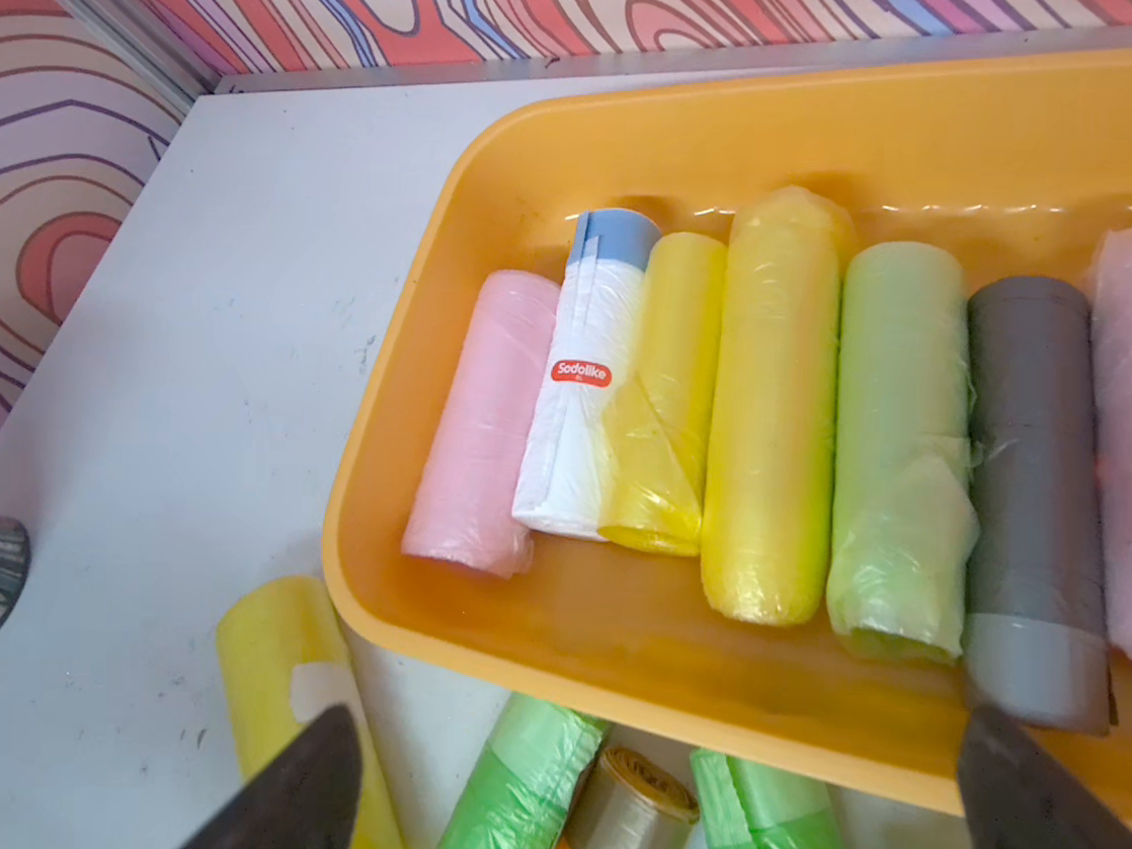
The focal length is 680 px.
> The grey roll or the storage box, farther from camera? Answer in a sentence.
Between the storage box and the grey roll, the one that lies farther from the camera is the storage box.
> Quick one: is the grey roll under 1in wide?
No
